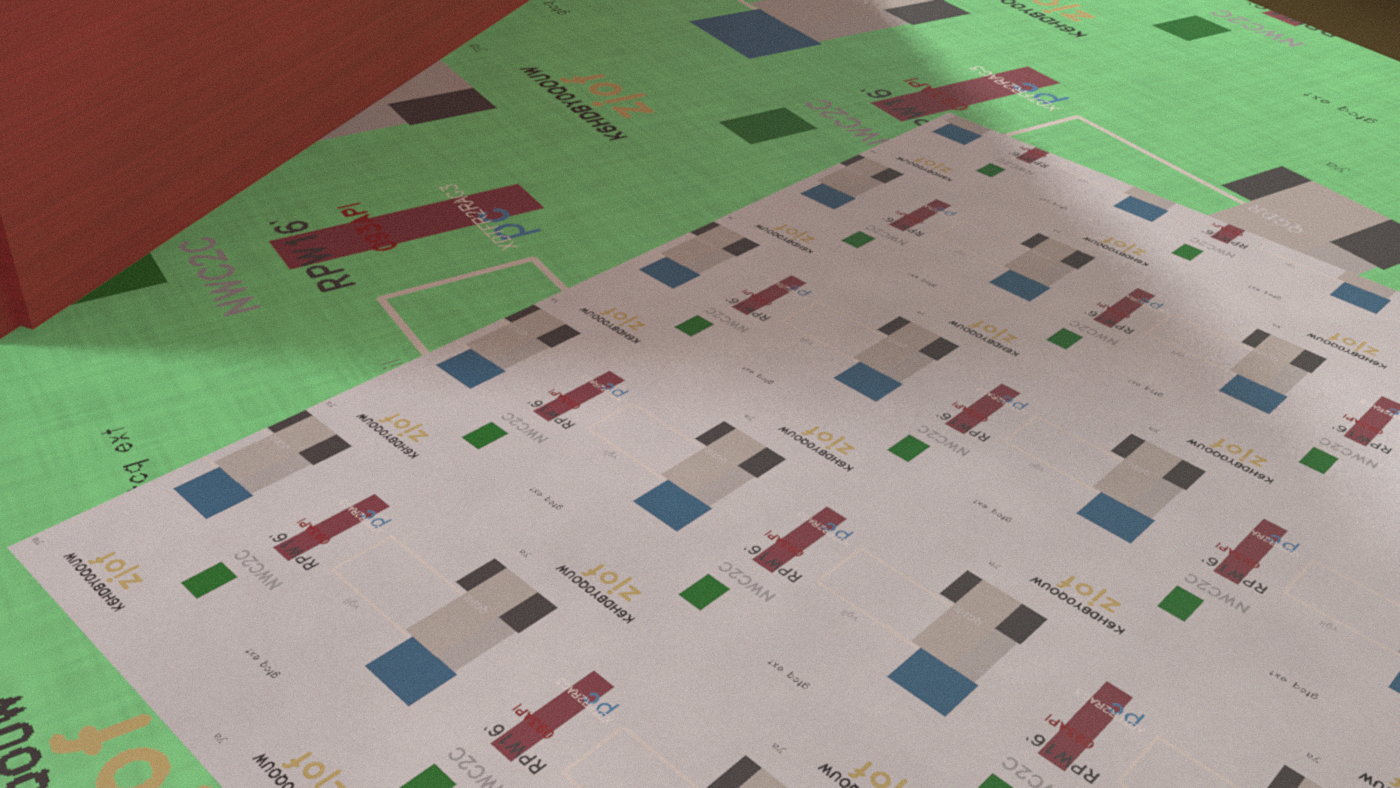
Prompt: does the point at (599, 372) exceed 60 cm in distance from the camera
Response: no

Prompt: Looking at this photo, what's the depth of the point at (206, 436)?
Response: 27 cm

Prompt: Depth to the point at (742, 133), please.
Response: 41 cm

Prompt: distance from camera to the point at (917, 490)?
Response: 27 cm

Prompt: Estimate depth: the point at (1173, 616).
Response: 25 cm

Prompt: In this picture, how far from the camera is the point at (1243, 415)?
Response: 30 cm

